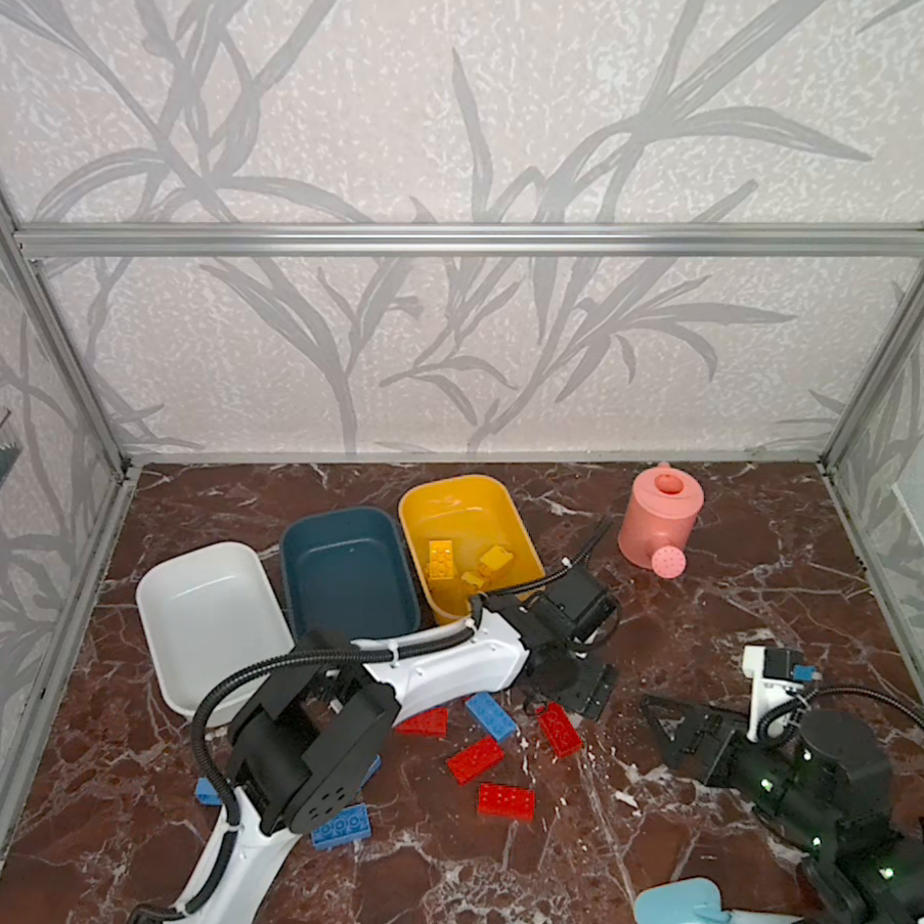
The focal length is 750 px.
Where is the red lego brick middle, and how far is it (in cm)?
(486, 754), 89.6 cm
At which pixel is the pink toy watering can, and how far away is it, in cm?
(664, 498), 102.2 cm
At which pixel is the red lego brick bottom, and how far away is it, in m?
(510, 802), 0.859 m
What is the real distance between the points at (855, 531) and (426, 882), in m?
0.859
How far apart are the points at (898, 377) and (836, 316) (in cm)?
13.5
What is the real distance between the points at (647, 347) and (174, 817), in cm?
89.5
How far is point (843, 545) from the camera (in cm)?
113.1
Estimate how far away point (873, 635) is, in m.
1.031
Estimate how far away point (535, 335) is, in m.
1.101
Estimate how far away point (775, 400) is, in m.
1.199
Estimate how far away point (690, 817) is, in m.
0.866
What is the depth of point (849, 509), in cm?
122.2
